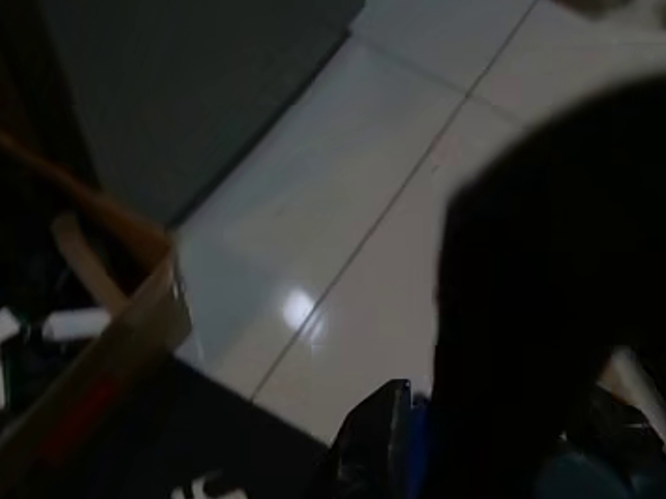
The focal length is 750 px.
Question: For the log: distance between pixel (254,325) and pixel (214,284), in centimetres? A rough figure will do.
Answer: 7 centimetres

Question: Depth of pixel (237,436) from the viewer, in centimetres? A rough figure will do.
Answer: 81 centimetres

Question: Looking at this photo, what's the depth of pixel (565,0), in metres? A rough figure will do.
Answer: 1.19 metres

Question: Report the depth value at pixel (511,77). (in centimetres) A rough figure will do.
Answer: 109 centimetres

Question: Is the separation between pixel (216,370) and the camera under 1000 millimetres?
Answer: yep

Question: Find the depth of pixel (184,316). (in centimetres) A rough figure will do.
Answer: 83 centimetres

